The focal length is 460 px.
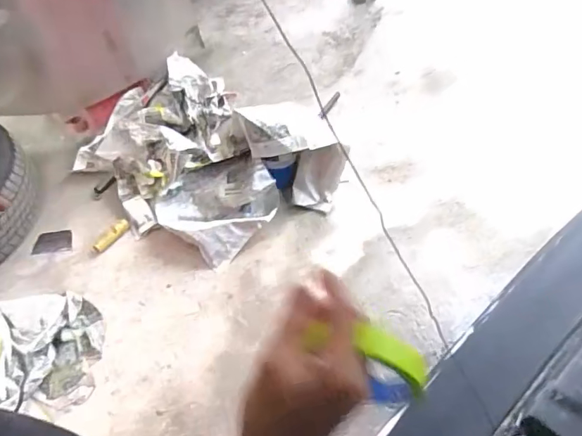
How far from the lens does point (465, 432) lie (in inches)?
21.74

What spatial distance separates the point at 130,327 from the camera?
1.44 metres

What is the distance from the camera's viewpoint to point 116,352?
1376 millimetres

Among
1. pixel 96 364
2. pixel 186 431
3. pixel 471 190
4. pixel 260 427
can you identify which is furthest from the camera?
pixel 471 190

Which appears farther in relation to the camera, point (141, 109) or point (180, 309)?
point (141, 109)

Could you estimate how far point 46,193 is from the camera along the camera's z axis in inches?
71.80

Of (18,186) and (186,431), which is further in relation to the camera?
(18,186)

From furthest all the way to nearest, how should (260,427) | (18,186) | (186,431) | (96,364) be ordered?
(18,186), (96,364), (186,431), (260,427)

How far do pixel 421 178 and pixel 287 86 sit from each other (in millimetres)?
800

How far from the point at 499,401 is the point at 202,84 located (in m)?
1.65

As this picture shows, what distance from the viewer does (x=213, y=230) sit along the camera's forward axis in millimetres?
1537

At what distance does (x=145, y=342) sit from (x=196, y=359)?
0.575 feet

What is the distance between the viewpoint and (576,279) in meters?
0.70

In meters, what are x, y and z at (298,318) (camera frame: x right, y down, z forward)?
(0.005, 0.070, 0.319)

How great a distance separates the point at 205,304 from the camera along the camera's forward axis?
1.47m

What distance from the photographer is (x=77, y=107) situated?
74.95 inches

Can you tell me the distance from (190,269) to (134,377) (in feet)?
1.24

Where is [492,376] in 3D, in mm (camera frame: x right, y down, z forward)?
(263, 207, 600)

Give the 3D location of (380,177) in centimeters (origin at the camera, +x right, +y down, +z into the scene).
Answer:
(35.6, -16.1, 183.1)

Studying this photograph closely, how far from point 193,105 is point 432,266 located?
113.2cm

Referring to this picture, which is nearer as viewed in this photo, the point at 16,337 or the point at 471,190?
the point at 16,337

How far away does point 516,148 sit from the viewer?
6.285 ft

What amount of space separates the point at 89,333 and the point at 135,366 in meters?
0.18
